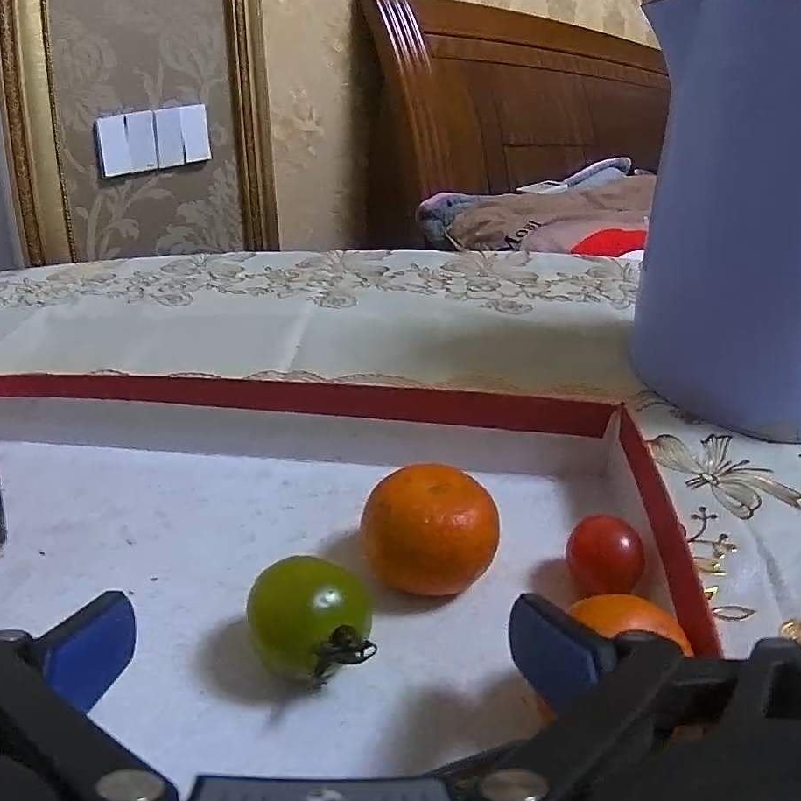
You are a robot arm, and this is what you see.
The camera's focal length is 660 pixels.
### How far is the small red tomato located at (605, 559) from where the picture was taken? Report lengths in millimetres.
About 184 millimetres.

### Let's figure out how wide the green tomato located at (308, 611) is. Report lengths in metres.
Looks like 0.033 metres.

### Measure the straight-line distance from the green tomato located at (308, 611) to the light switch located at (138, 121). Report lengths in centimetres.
Estimated: 87.8 centimetres.

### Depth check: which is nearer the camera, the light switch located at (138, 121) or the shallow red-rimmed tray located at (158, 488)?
The shallow red-rimmed tray is closest.

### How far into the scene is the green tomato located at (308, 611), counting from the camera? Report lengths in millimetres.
About 162 millimetres.

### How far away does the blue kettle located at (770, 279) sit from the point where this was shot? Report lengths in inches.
9.7 inches, roughly.

